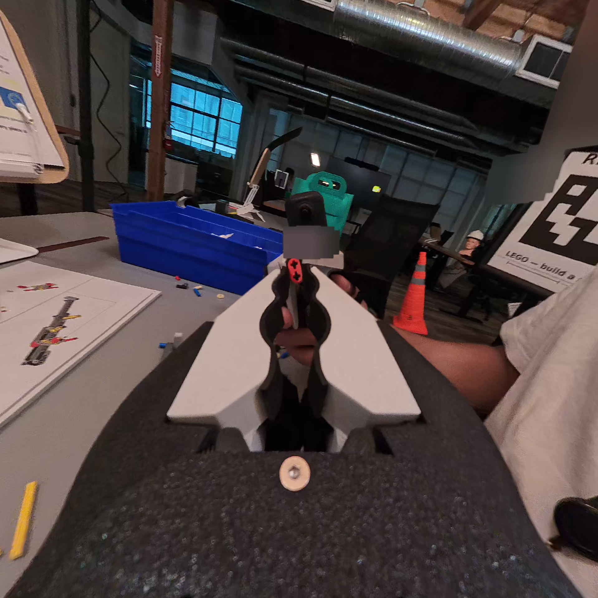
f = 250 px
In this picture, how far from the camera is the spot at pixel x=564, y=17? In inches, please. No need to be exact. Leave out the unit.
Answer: 106
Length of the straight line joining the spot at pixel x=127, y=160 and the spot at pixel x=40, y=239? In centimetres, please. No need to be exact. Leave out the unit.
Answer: 593
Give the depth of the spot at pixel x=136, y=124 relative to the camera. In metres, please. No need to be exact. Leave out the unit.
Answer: 4.93
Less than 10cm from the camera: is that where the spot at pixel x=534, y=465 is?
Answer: Nope
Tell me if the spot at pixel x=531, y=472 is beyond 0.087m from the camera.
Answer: Yep
